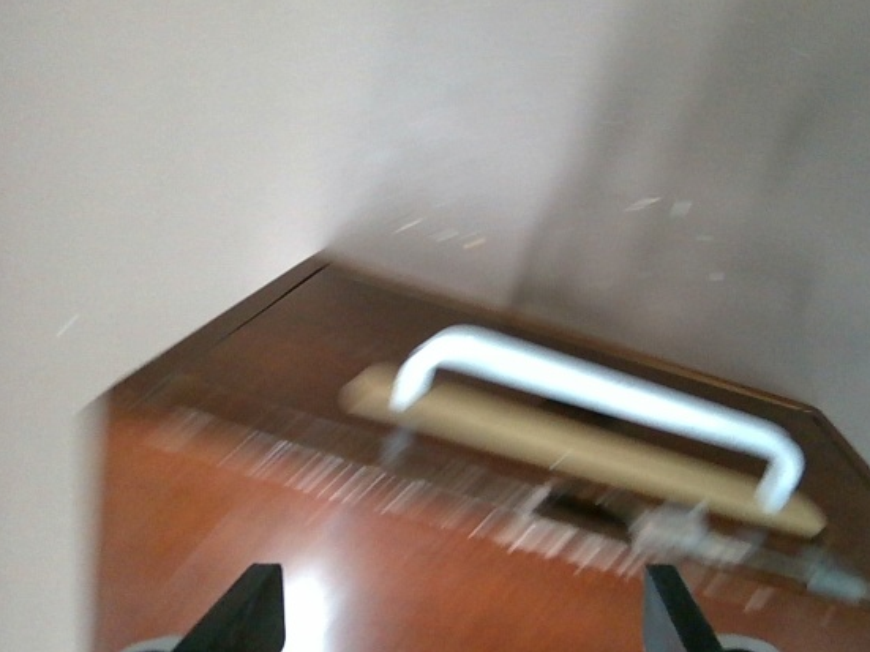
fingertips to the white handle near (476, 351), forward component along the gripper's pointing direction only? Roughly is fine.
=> Approx. 3 in.
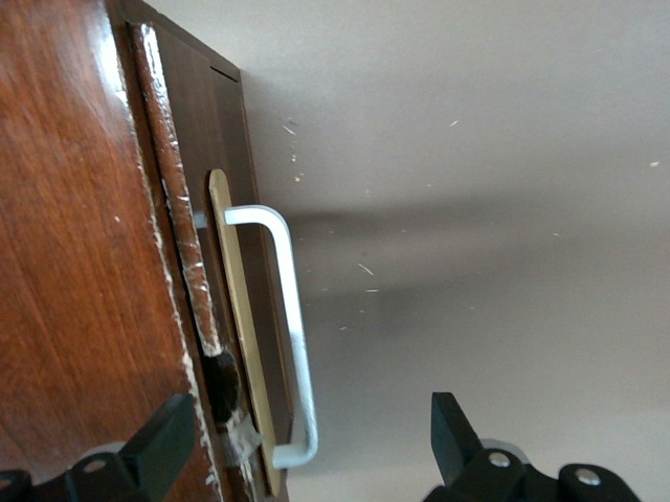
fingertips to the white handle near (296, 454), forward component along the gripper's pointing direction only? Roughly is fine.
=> Approx. 3 in.
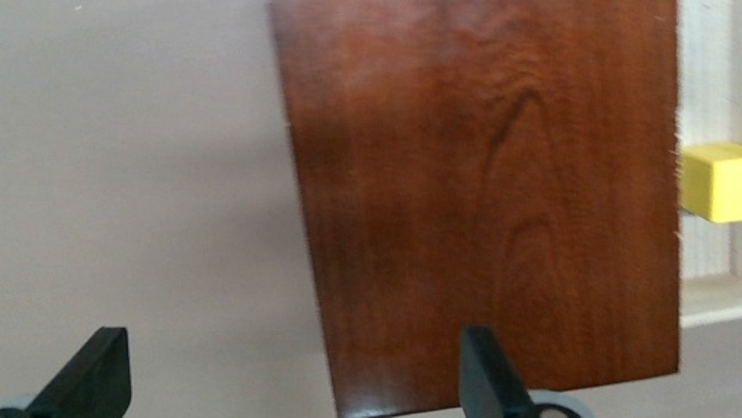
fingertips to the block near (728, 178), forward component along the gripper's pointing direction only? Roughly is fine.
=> Approx. 10 in.
